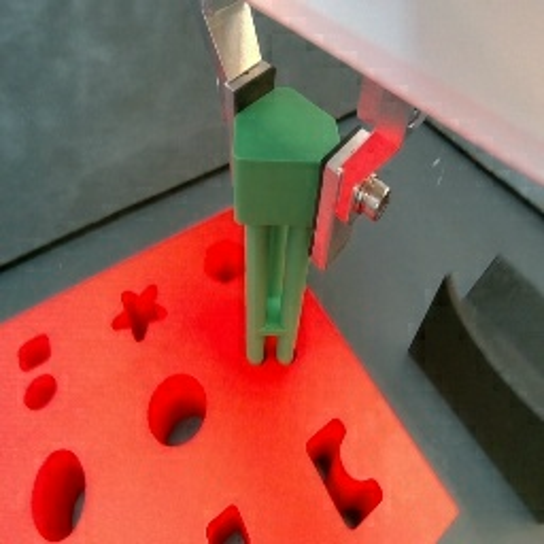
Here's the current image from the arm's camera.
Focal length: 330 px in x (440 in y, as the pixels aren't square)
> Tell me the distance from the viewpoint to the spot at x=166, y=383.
8.4 inches
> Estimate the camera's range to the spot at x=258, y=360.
8.4 inches
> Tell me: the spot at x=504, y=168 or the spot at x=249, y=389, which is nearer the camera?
the spot at x=249, y=389
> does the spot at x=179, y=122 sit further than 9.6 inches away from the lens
yes
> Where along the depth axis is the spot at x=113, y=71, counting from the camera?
13.4 inches
